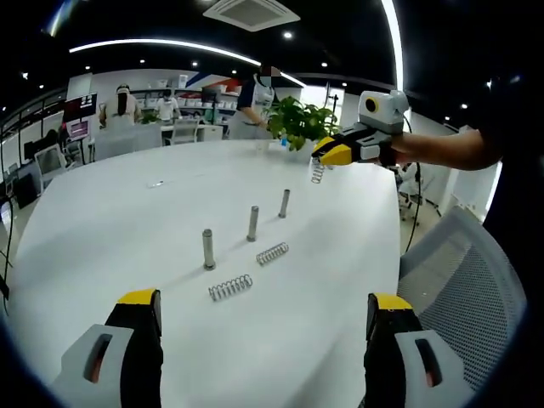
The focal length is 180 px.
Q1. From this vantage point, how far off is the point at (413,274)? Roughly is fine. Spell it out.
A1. twenty-five centimetres

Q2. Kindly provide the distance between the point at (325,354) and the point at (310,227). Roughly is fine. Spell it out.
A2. twenty-four centimetres

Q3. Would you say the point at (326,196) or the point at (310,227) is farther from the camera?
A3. the point at (326,196)

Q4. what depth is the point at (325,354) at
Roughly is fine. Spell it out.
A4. thirteen centimetres

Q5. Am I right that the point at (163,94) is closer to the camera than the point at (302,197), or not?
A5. no

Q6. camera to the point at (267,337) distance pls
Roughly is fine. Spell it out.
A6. fifteen centimetres

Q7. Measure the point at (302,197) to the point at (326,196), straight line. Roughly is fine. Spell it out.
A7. nine centimetres

